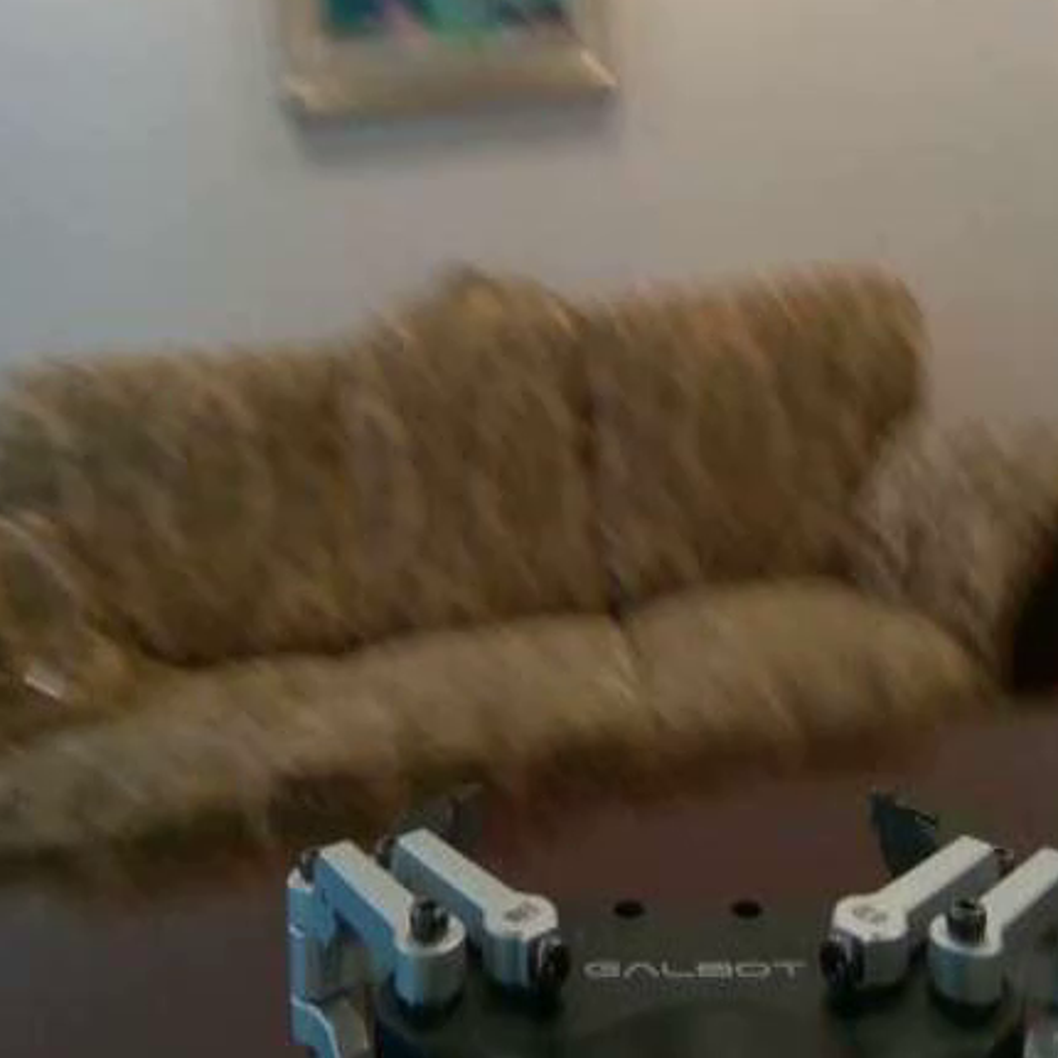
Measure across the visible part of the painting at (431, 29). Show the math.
Physical size ≈ 74.0 cm
Edges: (284, 29), (601, 29)
Apparent size = 601 − 284 = 317 px
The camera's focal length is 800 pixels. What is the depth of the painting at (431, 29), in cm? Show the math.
Depth = focal length × physical size / apparent size = 800 × 74.0 / 317 = 186.8 cm
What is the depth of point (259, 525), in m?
1.630
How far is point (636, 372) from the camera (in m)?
1.710
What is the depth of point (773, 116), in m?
1.997
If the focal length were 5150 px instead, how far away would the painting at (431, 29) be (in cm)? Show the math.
Depth = focal length × physical size / apparent size = 5150 × 74.0 / 317 = 1202.2 cm
